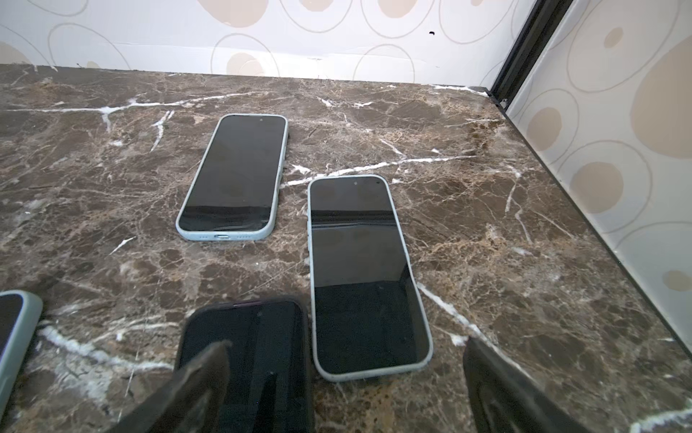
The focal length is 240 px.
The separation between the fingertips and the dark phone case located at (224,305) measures 9.8 centimeters.
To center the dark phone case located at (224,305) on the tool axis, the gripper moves 7.6 centimeters to the left and 3.1 centimeters down.
